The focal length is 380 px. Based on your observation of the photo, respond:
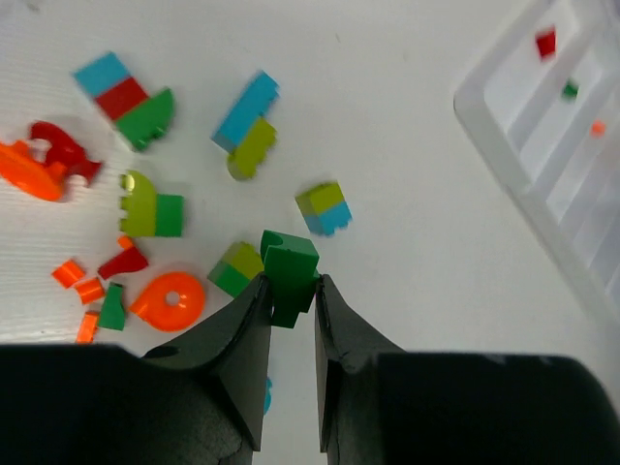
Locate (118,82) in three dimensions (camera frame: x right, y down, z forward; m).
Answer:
(-0.132, -0.105, 0.260)

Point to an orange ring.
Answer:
(170,298)

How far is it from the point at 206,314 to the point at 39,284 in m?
0.12

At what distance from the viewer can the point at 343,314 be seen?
0.10 metres

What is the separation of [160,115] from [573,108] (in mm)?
544

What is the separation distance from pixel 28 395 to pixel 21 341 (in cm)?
30.9

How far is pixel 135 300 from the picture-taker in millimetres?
301

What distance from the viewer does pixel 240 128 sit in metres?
0.30

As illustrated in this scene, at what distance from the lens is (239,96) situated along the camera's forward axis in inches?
12.89

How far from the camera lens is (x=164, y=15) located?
0.30 m

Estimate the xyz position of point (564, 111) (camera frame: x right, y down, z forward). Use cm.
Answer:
(35.0, -16.9, 51.3)

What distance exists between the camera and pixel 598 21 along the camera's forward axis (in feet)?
1.63

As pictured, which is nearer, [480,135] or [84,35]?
[84,35]

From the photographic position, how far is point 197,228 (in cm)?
31.9

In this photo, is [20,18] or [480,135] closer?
[20,18]

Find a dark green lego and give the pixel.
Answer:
[289,263]

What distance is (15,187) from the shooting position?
0.26 meters

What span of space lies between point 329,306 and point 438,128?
1.233ft

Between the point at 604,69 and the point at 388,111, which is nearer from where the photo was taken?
the point at 388,111
